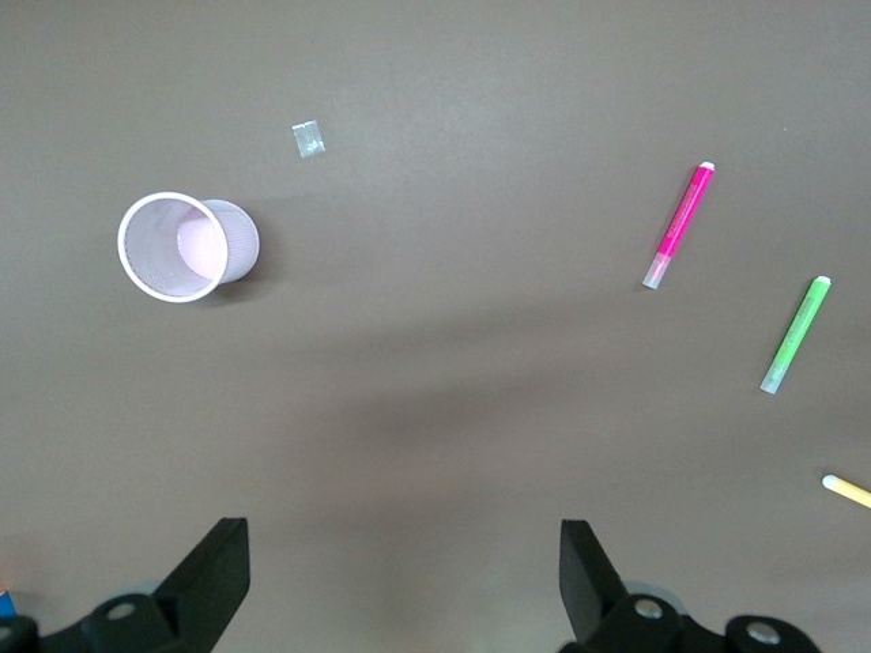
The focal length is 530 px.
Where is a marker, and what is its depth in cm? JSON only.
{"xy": [687, 207], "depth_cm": 51.5}
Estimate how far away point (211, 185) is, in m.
0.512
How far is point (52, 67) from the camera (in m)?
0.487
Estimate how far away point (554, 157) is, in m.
0.511
